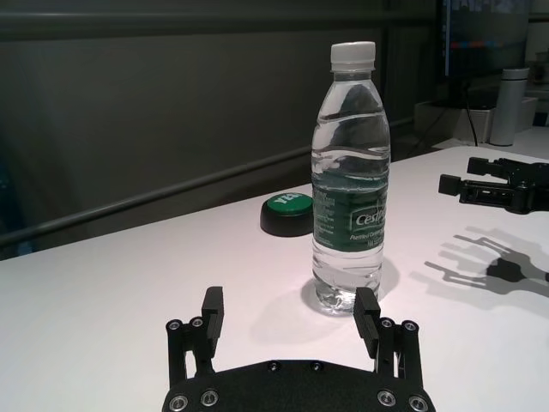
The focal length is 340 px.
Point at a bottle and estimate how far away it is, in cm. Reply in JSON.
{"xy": [352, 146], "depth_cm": 25.2}
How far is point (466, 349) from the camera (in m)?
0.265
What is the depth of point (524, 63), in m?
1.321
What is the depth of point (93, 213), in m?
0.686
